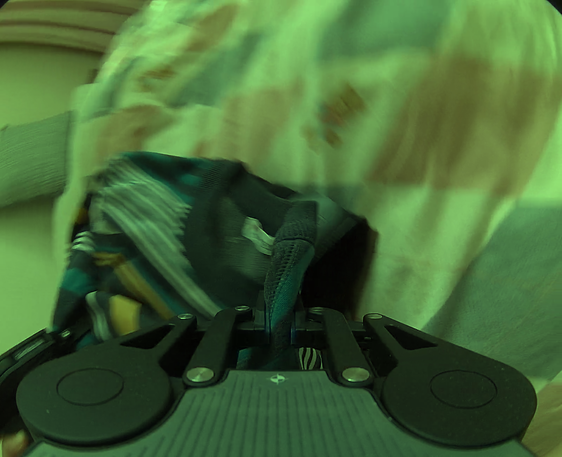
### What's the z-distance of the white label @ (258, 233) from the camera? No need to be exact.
About 22 cm from the camera.

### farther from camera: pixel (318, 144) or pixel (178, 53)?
The more distant is pixel (178, 53).

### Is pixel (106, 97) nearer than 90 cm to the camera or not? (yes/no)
Yes

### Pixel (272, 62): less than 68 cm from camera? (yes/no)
Yes

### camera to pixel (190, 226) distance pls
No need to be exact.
Depth: 23 cm.

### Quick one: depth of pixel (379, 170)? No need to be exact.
Roughly 21 cm from the viewpoint.

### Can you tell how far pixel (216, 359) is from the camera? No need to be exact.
Looks like 6 cm.

